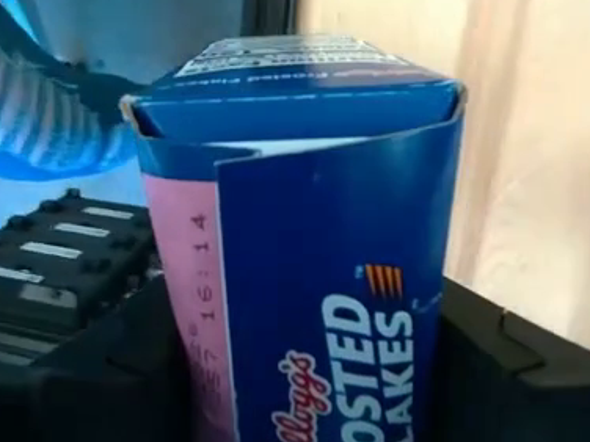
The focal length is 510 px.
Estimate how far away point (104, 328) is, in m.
0.069
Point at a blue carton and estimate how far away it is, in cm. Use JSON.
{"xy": [300, 129], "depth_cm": 5.7}
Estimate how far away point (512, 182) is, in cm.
23.3
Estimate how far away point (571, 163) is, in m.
0.225
